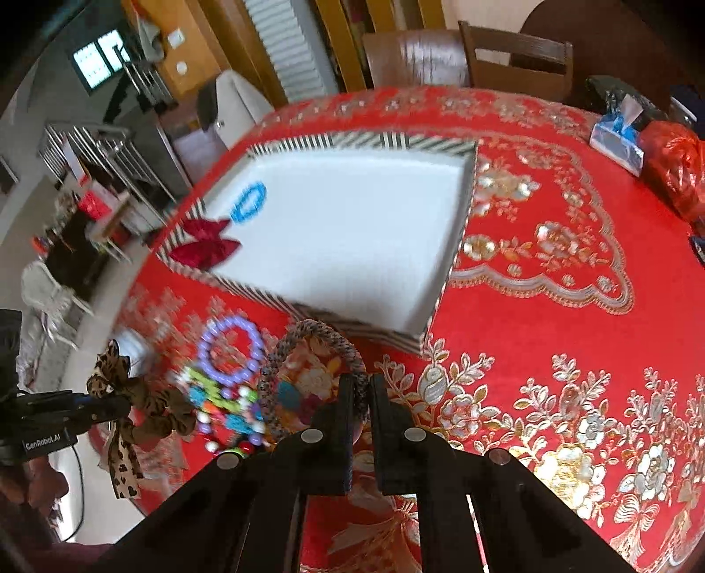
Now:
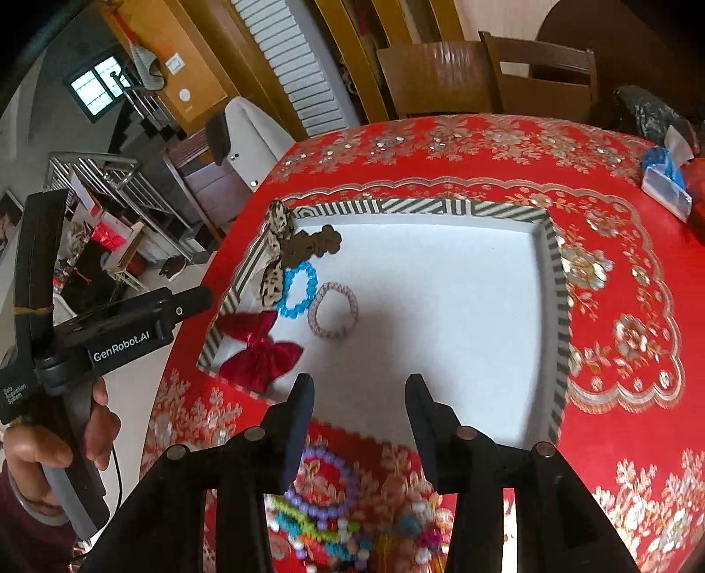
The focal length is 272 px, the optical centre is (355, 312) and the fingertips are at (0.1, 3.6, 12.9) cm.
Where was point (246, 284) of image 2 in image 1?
[210, 202]
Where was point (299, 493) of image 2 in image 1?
[214, 364]
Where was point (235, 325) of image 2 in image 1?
[194, 226]
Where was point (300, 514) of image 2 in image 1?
[209, 382]
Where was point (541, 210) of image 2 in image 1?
[470, 145]
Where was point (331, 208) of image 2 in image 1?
[288, 145]
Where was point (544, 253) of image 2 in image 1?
[470, 176]
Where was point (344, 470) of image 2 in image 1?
[253, 334]
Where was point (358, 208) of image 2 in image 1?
[313, 144]
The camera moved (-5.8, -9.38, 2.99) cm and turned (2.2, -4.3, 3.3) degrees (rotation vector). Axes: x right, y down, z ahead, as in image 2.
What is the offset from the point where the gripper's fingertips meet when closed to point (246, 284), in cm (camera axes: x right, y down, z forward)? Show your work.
Match in image 1: (210, 202)
Lens distortion: too large to triangulate
Depth by eye ≈ 30.8 cm
Right of the camera ≈ -13.1 cm
Down from the camera ≈ -3.5 cm
Offset = (right, down, depth) - fingertips = (-13.1, -3.5, 30.8) - (0.1, 3.6, 12.9) = (-13.2, -7.1, 17.9) cm
Would the fingertips close on that exact spot? no
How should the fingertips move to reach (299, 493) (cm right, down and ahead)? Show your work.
Match in image 1: (214, 364)
Lens distortion: too large to triangulate
Depth by eye ≈ 19.3 cm
Right of the camera ≈ -4.8 cm
Down from the camera ≈ 15.5 cm
Offset = (right, down, depth) - fingertips = (-4.8, 15.5, 19.3) - (0.1, 3.6, 12.9) = (-4.9, 11.9, 6.4) cm
Would the fingertips close on that exact spot? no
